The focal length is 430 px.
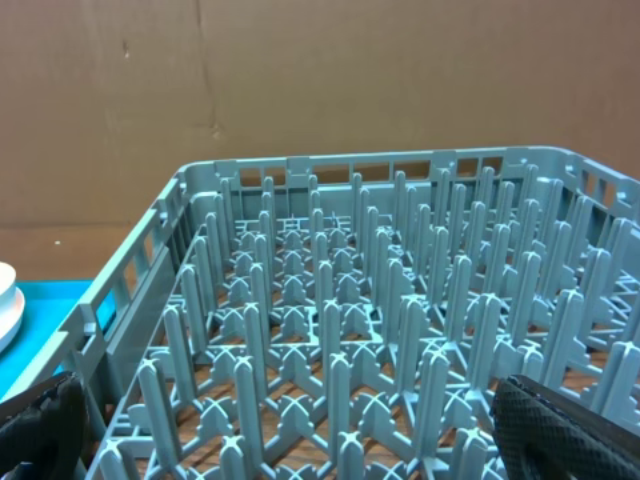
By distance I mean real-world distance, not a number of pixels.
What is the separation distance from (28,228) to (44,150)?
0.420 ft

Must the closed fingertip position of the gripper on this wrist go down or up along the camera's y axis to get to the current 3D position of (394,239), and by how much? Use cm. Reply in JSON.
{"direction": "up", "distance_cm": 3.5}

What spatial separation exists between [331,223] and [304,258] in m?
0.09

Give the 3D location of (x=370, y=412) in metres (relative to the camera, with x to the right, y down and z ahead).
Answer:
(0.032, 0.113, 0.285)

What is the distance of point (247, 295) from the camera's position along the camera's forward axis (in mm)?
419

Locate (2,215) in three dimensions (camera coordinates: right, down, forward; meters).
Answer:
(-0.486, -0.038, 0.622)

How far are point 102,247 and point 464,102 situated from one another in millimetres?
515

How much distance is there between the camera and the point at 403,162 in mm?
574

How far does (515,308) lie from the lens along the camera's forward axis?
36.7 cm

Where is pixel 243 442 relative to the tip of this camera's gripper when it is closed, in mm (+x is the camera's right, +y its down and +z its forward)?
(-38, 83, 154)

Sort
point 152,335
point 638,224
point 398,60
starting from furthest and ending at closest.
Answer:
point 398,60, point 638,224, point 152,335

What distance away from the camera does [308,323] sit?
0.39 m

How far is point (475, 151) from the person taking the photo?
0.57 metres

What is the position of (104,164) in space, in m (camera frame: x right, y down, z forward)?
(-0.306, -0.107, 0.591)

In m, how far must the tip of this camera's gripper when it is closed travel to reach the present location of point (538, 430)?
0.05

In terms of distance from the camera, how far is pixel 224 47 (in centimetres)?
52.9

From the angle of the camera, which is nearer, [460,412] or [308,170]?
[460,412]

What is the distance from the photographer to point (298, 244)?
0.52 meters

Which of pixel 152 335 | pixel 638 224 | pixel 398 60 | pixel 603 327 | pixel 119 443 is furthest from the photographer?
pixel 398 60

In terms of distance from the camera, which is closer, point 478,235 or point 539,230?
point 478,235

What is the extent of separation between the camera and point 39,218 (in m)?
0.62

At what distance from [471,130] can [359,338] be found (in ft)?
1.14

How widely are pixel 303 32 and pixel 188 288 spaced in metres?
0.35

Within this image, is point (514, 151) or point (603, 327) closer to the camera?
point (603, 327)

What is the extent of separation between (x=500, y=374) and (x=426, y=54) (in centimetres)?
39.0

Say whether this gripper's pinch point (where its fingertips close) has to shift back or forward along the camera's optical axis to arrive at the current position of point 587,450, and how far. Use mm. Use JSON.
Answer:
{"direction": "back", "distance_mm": 24}

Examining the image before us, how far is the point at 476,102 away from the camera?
566mm
